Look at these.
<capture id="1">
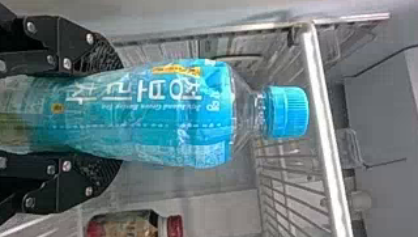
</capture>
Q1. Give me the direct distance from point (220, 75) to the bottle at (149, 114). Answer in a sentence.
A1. My estimate is 1.3 in.

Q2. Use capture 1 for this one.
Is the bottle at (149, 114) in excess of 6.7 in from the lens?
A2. No.

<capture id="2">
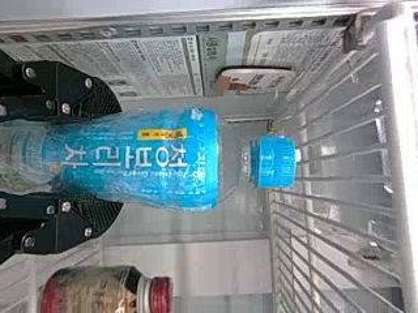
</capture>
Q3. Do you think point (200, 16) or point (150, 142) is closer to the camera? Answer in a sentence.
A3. It looks like point (150, 142) is nearer.

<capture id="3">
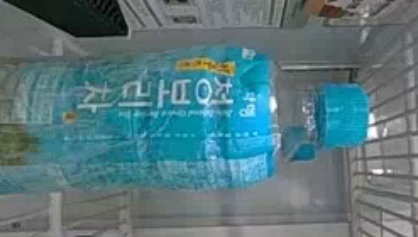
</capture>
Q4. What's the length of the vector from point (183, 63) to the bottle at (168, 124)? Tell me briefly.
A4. About 1.1 in, straight-line.

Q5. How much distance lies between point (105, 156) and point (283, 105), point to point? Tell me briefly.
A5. roughly 3.0 in

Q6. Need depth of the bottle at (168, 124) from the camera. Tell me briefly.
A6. 5.8 in from the camera.

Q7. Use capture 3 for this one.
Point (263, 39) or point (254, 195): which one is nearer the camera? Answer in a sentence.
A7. Pretty sure it's point (263, 39).

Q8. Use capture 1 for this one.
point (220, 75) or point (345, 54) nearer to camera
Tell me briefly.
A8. Point (220, 75), it seems.

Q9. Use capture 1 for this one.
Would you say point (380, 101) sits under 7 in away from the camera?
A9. No.

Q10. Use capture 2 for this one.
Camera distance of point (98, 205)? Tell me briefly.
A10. Depth: 5.8 in.

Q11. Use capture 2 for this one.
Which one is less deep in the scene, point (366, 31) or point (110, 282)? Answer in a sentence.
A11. Point (366, 31) is nearer the lens.

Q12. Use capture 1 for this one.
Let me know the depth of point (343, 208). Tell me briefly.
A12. Depth: 8.9 in.

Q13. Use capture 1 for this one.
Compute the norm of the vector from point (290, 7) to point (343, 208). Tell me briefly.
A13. Estimated: 7.0 in.

